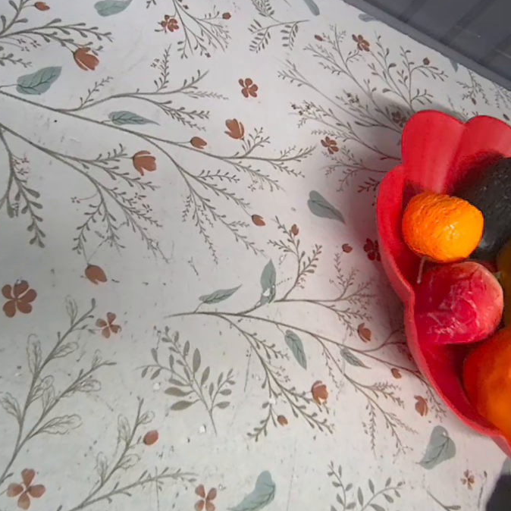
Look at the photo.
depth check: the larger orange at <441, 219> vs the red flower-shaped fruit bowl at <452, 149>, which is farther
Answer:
the red flower-shaped fruit bowl
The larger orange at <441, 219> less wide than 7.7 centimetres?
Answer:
yes
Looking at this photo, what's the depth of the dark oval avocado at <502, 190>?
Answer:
approximately 37.9 centimetres
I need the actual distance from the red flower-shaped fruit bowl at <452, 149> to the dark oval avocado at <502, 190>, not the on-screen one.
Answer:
approximately 4.6 centimetres
